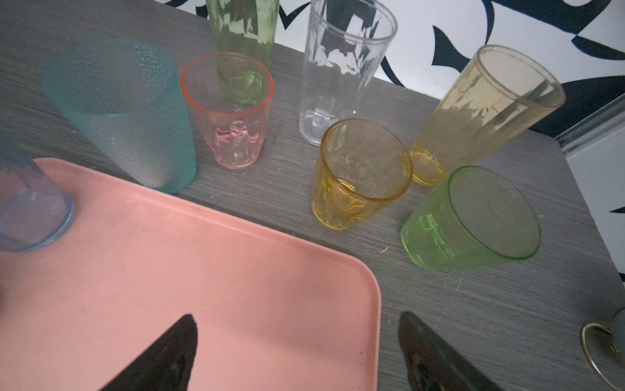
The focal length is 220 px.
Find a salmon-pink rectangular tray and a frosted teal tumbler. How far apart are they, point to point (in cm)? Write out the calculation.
Salmon-pink rectangular tray: pixel (153, 258), depth ≈ 20.7 cm
Frosted teal tumbler: pixel (111, 84), depth ≈ 18.5 cm
Offset in the image plane ≈ 14.5 cm
Depth offset = 20.7 - 18.5 = 2.2 cm
Straight-line distance = √(offset in the image plane² + depth offset²) = √(14.5² + 2.2²) = 14.7 cm
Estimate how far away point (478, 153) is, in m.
0.242
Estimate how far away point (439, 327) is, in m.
0.223
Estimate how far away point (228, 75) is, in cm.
23.6
